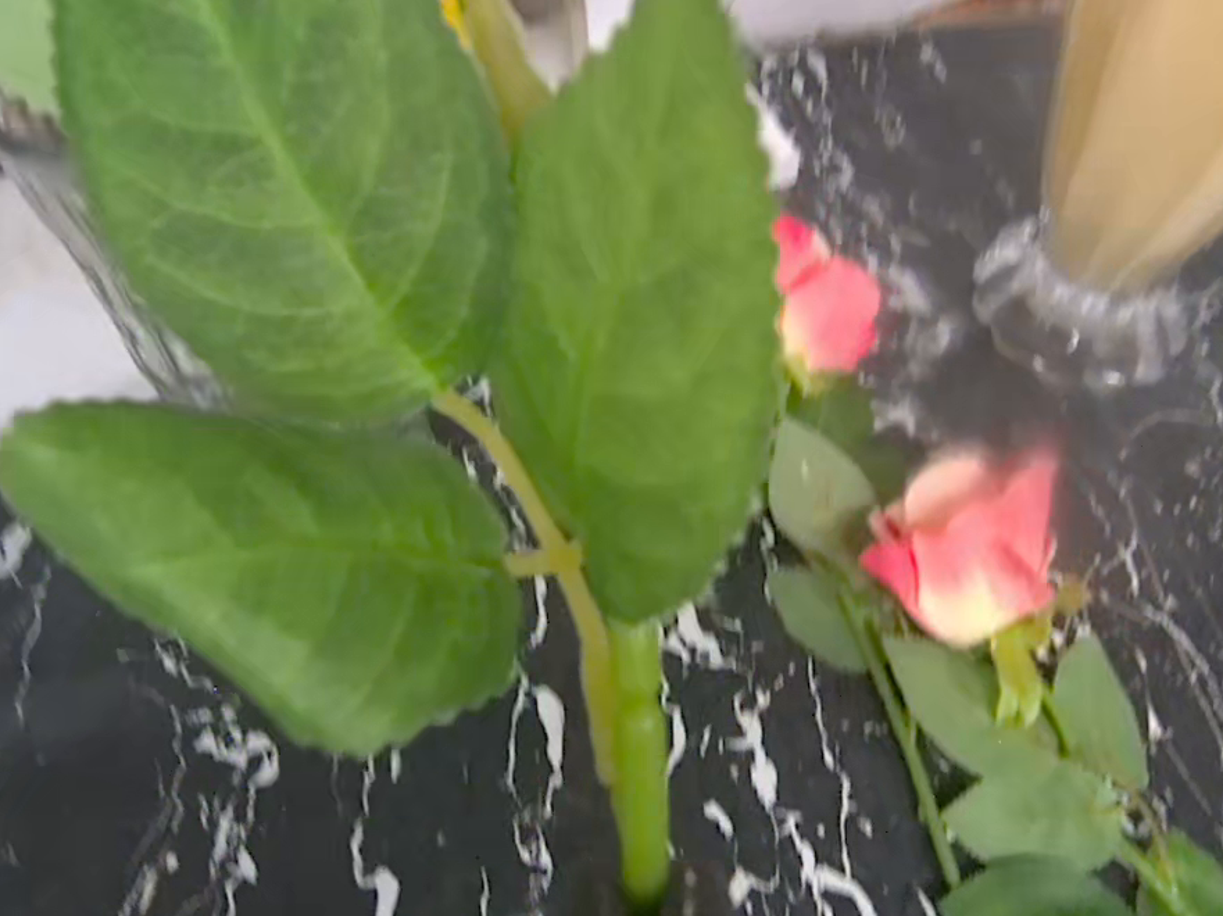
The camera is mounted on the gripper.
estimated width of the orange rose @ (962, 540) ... 5.8 centimeters
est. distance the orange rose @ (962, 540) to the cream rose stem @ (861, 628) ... 5.1 centimeters
